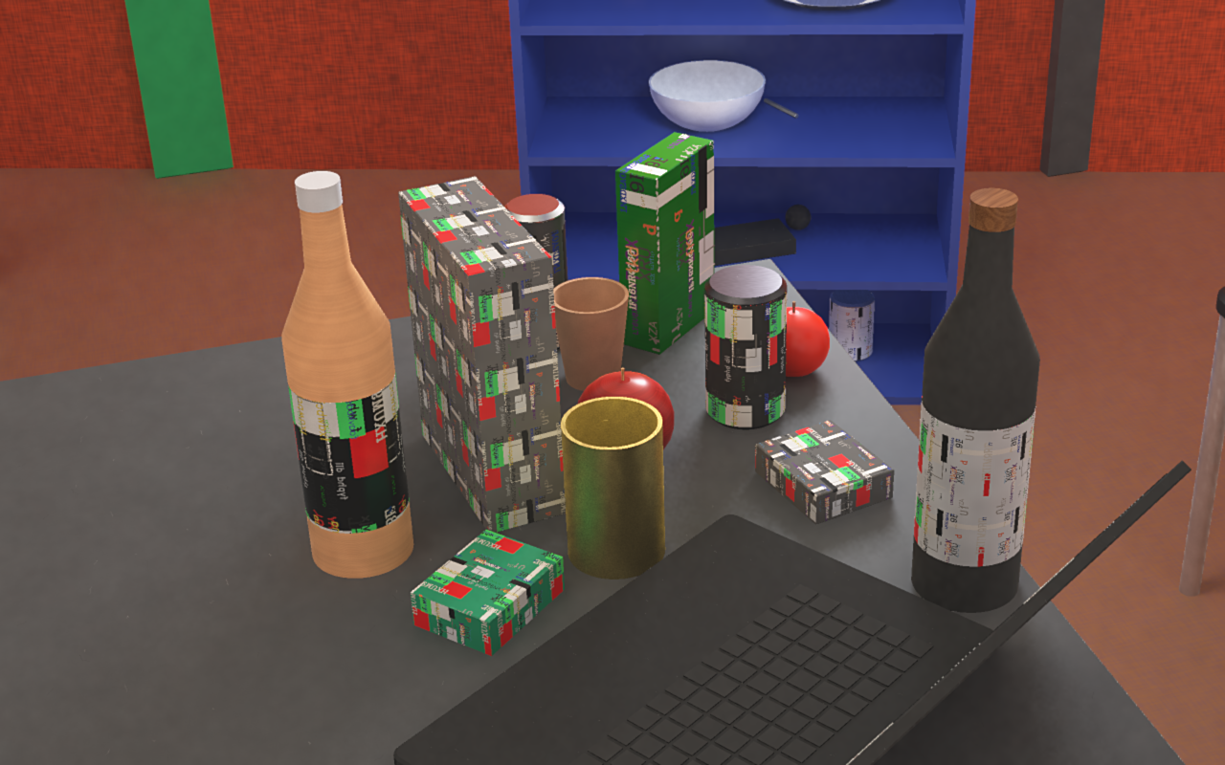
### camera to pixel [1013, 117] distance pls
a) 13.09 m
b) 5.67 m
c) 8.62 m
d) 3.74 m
d)

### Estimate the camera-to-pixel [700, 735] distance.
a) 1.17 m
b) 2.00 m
a)

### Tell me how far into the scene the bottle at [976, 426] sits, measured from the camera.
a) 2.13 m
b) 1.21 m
b)

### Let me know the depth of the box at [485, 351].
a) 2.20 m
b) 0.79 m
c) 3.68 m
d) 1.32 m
d)

